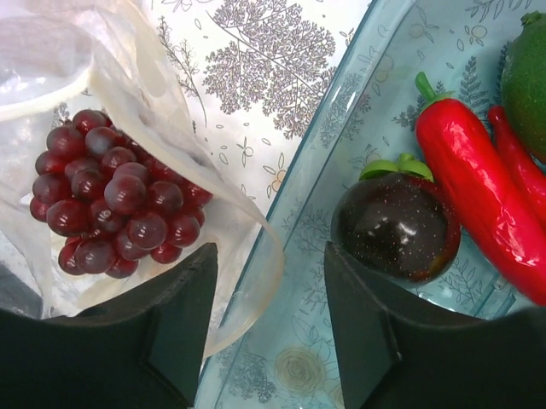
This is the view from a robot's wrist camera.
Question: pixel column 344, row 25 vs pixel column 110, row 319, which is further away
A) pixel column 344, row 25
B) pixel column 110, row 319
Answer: A)

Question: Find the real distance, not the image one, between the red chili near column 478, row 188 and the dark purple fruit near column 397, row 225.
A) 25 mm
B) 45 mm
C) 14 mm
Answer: B)

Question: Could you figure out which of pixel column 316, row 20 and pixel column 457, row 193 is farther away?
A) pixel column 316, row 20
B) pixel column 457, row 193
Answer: A)

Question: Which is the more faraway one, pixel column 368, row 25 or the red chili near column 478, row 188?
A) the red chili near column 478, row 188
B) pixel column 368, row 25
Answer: A)

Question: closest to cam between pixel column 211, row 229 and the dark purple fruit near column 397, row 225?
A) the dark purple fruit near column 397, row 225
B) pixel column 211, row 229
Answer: A)

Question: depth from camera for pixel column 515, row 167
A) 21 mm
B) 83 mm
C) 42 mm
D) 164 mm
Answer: D)

